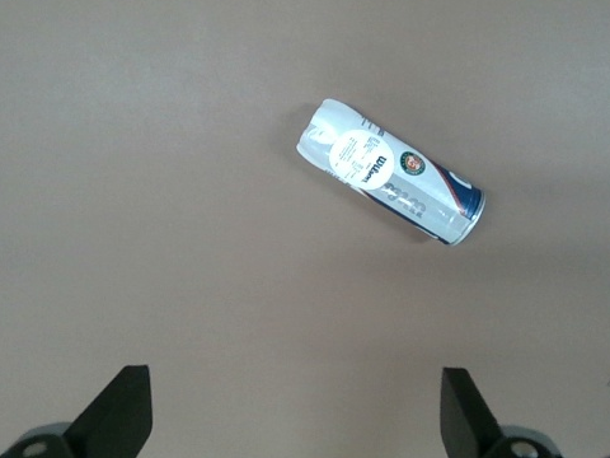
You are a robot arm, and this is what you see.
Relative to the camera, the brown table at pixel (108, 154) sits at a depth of 0.607 metres.
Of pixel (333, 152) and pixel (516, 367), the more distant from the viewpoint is pixel (516, 367).
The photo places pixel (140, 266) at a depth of 0.635 metres.
